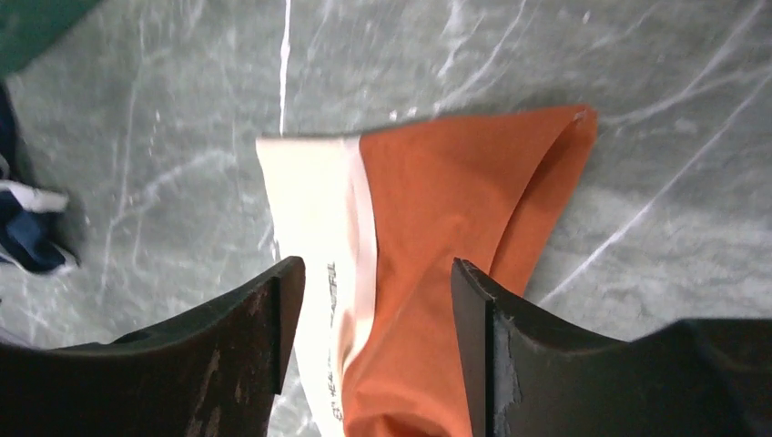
Prompt: Can you tell me whether the navy cloth at (33, 207) is within 20 cm of the gripper's fingertips in a straight line? True or false?
Response: False

Prompt: If you use the navy cloth at (33, 207) as a reference, is the orange cloth at (472, 177) on the left or the right in the photo?
Response: Right

Prompt: does moving the orange cloth at (472, 177) to the navy cloth at (33, 207) mean bringing it closer to the camera or farther from the camera?
Response: Farther

